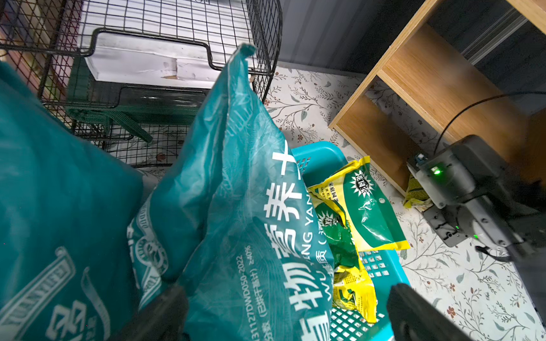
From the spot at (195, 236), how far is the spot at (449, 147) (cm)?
roughly 29.9 centimeters

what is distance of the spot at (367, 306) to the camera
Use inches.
Somewhere near 9.9 inches.

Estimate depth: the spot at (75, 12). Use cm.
25.9 centimeters, roughly.

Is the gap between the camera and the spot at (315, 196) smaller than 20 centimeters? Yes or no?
no

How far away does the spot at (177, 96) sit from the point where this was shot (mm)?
Estimated at 288 millimeters.

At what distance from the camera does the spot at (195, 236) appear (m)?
0.124 meters, roughly.

